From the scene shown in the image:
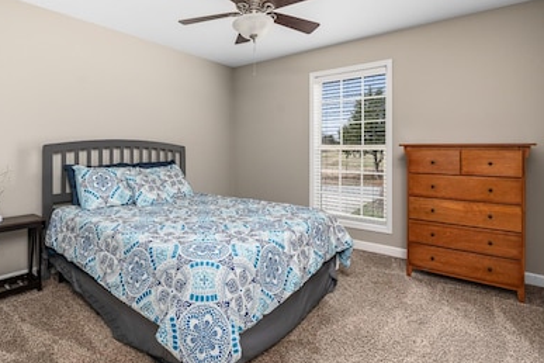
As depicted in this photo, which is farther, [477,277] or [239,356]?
[477,277]

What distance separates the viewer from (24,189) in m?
3.03

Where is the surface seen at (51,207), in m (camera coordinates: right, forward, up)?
(-2.02, 3.13, -0.22)

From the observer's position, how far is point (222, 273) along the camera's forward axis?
1.84 metres

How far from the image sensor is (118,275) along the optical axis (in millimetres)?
2198

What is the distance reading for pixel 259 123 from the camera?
494cm

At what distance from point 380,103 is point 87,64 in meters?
3.18

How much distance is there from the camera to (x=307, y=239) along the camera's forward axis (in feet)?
8.44

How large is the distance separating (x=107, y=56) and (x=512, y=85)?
395 centimetres

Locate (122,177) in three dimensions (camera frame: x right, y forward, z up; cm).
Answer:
(-143, 327, 5)

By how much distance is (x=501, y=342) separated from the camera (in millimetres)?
2414

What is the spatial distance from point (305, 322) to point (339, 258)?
0.78 m

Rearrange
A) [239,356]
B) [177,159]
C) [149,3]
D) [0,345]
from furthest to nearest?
[177,159] → [149,3] → [0,345] → [239,356]

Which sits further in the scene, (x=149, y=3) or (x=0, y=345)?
(x=149, y=3)

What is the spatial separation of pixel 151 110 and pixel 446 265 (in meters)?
3.45

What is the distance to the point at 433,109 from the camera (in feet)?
11.9

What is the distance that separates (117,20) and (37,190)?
181cm

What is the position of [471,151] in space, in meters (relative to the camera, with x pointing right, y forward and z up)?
(1.67, 3.06, 0.28)

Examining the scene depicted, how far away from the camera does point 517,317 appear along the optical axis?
274 cm

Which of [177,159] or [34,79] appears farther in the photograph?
[177,159]

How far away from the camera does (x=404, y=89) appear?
376cm

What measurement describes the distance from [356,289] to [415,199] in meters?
0.99

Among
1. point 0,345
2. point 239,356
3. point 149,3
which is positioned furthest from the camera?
point 149,3
